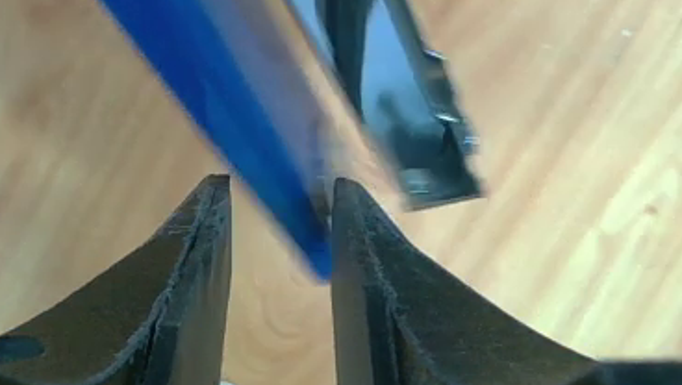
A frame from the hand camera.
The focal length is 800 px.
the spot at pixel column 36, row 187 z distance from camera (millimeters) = 223
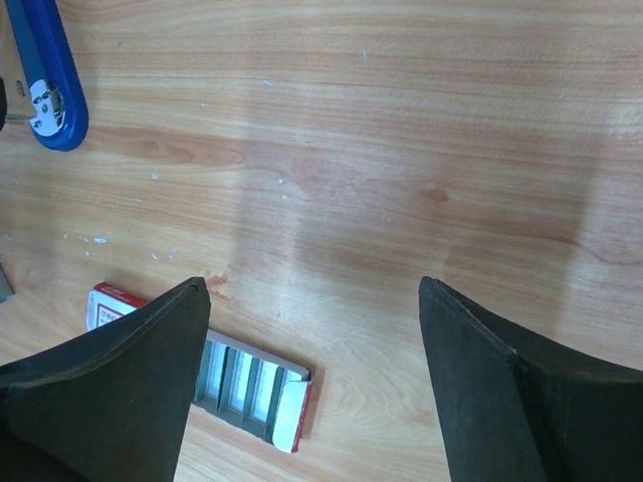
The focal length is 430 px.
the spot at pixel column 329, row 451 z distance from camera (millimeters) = 195
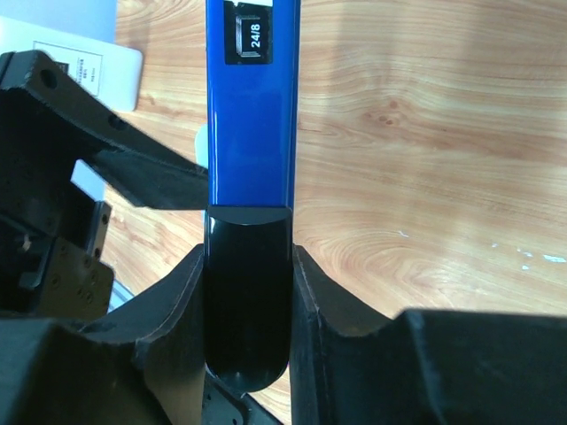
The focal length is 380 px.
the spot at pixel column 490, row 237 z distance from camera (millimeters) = 227
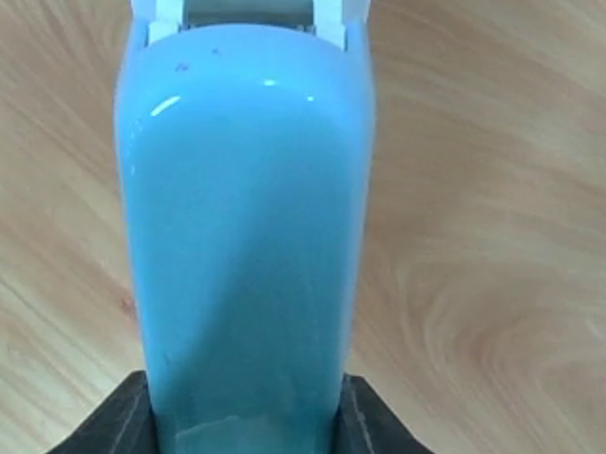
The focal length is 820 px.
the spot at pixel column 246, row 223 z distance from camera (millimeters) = 93
